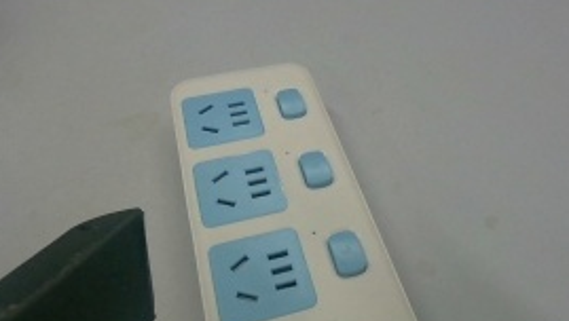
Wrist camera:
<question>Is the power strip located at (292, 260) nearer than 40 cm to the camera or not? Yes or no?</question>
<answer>yes</answer>
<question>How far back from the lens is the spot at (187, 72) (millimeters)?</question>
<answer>roughly 284 mm</answer>
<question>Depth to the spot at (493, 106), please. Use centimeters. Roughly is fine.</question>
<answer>roughly 26 cm</answer>
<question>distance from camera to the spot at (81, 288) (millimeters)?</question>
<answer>roughly 73 mm</answer>
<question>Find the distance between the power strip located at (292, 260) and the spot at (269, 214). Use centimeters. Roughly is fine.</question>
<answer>roughly 2 cm</answer>
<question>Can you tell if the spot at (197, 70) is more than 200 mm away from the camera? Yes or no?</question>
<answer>yes</answer>
